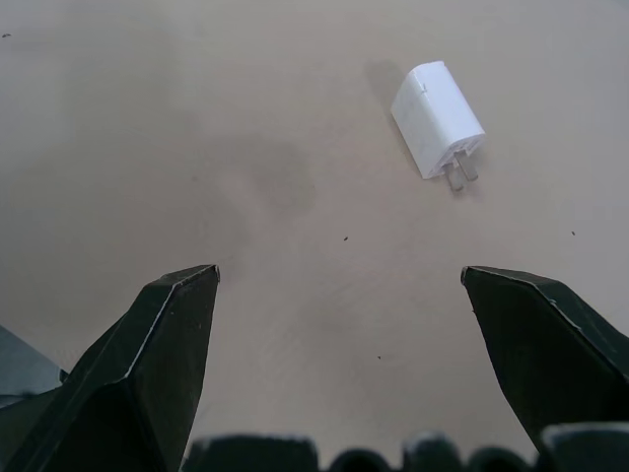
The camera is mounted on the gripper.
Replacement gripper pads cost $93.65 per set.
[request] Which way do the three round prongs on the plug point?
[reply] It has two flat prongs, not three round ones.
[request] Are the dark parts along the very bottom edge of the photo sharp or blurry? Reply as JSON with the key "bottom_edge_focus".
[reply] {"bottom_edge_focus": "blurry"}
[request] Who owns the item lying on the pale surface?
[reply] The photo can't tell us who owns it.
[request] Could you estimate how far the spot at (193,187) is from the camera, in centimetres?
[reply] 18.7 cm
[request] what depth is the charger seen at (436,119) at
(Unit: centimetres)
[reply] 17.4 cm
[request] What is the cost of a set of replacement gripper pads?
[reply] $93.65 per set
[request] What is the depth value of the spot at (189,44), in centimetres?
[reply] 21.0 cm
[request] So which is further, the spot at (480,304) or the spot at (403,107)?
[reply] The spot at (403,107)
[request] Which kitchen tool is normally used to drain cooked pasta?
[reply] A colander
